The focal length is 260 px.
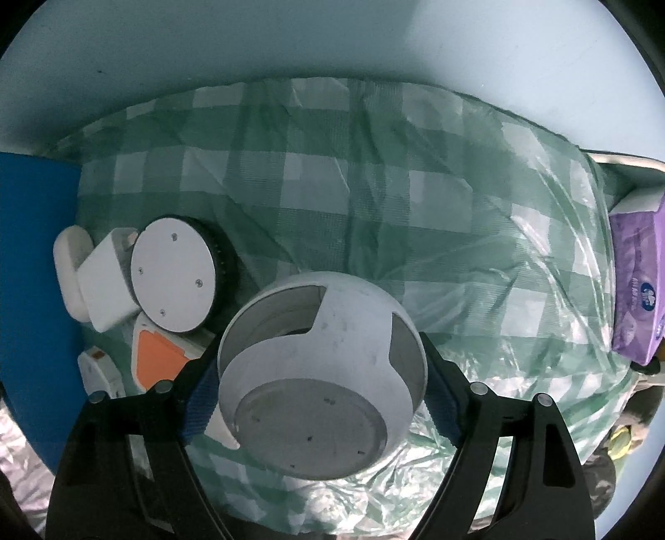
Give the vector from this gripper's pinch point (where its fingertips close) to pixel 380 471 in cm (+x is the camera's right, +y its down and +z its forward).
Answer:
(3.6, 9.9, 0.3)

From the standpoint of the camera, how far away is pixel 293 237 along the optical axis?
0.118 meters

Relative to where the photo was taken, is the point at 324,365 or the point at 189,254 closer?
the point at 324,365

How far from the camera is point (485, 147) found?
4.17 inches

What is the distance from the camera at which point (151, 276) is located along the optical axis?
0.099 m

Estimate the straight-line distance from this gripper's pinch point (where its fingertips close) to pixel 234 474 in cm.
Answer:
13.9

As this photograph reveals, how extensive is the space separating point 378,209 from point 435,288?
4.7 centimetres

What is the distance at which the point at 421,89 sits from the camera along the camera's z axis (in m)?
0.104

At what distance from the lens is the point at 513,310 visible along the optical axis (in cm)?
11.6

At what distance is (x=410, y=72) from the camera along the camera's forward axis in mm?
101

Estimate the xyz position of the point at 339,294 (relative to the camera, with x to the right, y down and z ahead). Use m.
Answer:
(0.005, 0.008, 0.085)

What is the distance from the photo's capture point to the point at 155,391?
0.067m

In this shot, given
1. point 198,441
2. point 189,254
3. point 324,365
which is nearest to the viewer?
point 324,365

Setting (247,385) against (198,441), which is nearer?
(247,385)

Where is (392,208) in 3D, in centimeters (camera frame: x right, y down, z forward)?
(3.1, -2.9, 11.4)

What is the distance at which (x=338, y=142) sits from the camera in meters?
0.112

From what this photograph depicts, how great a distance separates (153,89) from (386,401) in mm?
207

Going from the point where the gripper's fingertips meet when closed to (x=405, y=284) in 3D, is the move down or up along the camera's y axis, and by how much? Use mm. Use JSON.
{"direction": "up", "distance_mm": 30}

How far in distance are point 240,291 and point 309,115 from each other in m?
0.094

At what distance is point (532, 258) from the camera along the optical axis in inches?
4.38

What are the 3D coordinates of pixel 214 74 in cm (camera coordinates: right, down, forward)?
(-6.4, -11.4, 10.7)

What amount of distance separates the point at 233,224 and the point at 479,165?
129 mm

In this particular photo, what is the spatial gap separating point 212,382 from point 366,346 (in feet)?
0.192

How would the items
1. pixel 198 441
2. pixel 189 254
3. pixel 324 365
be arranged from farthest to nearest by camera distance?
pixel 198 441
pixel 189 254
pixel 324 365

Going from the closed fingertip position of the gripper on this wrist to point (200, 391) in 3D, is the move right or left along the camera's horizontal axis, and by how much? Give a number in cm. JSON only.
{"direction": "left", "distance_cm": 4.4}

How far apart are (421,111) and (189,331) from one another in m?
0.156

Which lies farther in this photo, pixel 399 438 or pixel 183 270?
pixel 183 270
